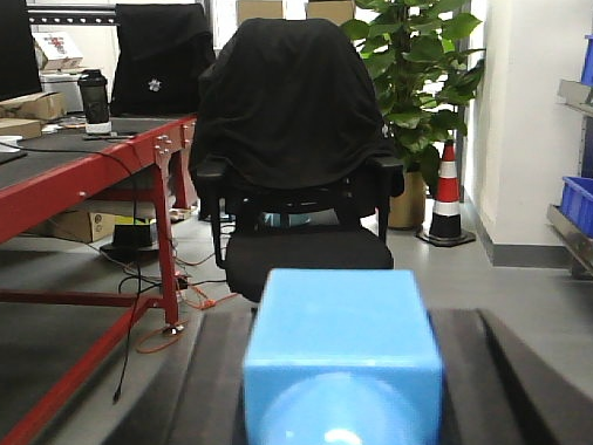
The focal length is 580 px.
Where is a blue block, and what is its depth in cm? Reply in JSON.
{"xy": [343, 371], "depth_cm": 8.3}
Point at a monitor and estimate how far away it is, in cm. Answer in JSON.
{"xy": [0, 67], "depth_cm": 160.4}
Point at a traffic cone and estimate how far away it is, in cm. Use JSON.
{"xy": [445, 232], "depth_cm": 288.1}
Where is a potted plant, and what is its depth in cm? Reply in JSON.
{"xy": [422, 74], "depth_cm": 285.6}
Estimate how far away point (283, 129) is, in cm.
192.3
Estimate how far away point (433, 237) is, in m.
2.901
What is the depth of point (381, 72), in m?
2.789
